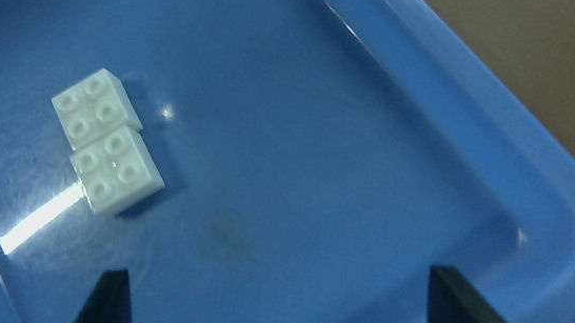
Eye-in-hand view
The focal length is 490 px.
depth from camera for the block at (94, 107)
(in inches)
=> about 9.5 inches
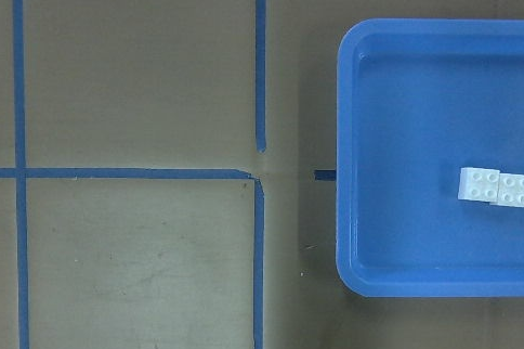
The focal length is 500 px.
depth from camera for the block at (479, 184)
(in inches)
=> about 19.5 inches
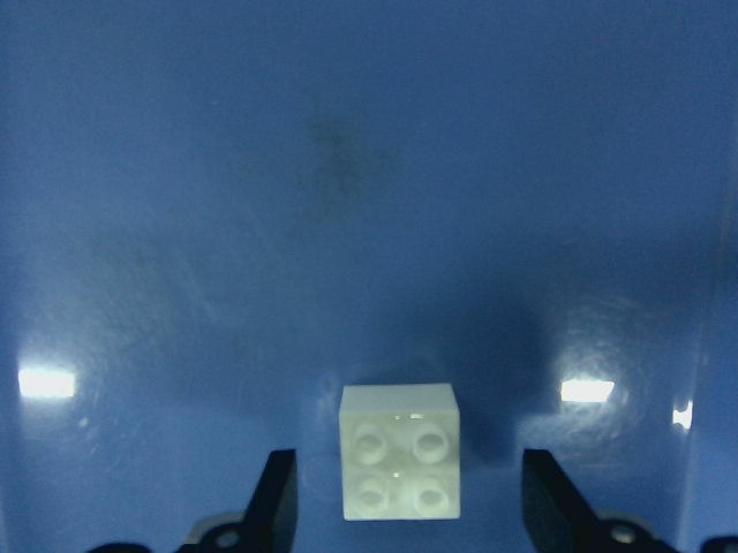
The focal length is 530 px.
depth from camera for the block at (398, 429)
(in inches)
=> about 5.9 inches
